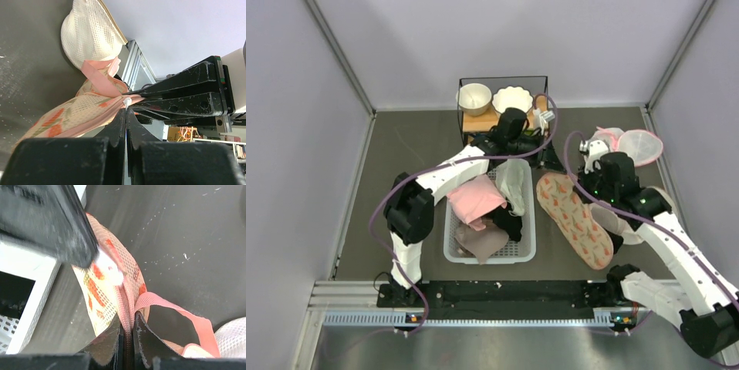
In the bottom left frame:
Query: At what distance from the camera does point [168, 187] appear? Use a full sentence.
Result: Measured from the camera, point [168, 187] is 33.9 centimeters away.
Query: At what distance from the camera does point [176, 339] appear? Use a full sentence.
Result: Measured from the camera, point [176, 339] is 31.9 centimeters away.
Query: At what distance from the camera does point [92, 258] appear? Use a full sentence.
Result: Measured from the camera, point [92, 258] is 10.3 centimeters away.
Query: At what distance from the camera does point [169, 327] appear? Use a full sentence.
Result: Measured from the camera, point [169, 327] is 32.3 centimeters away.
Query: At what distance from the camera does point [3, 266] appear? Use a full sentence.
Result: Measured from the camera, point [3, 266] is 25.2 centimeters away.
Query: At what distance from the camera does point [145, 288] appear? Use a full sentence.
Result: Measured from the camera, point [145, 288] is 16.5 centimeters away.
